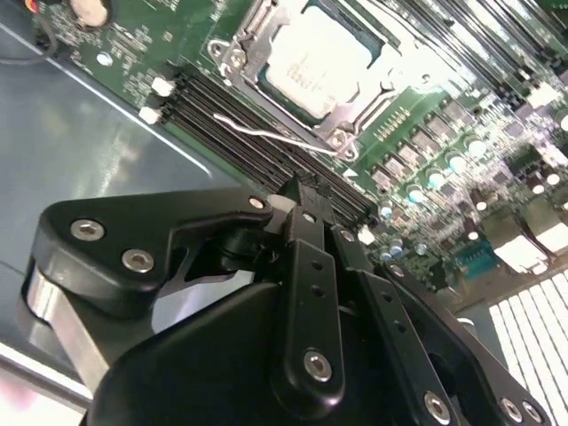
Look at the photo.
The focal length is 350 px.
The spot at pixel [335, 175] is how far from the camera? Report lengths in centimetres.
21.6 cm.

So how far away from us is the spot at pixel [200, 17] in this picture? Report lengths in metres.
0.180 m.

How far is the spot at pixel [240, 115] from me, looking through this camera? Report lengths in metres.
0.205 m.

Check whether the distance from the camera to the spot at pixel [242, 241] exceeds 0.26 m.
No.

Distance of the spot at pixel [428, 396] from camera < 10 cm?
Yes.

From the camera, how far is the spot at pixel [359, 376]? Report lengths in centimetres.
7.3 cm.

